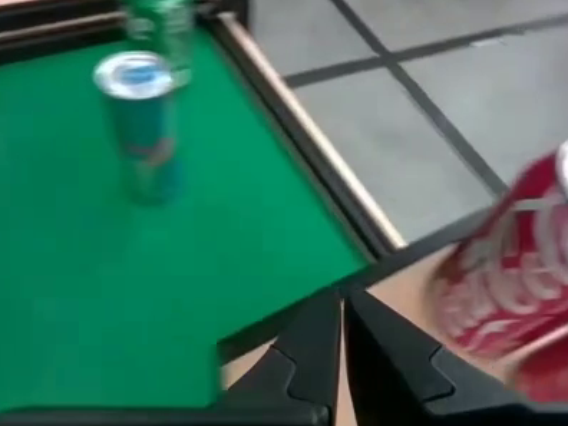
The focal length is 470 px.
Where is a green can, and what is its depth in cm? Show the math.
Position in the image: (162, 7)
Opposite edges: (126, 31), (191, 31)
Size in the image = 191 − 126 = 65 px
Physical size ≈ 6.1 cm
Distance = focal length × physical size ÷ size in the image = 470 × 6.1 ÷ 65 = 44.1 cm
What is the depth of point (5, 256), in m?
0.39
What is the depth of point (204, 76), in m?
0.54
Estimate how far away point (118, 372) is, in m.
0.36
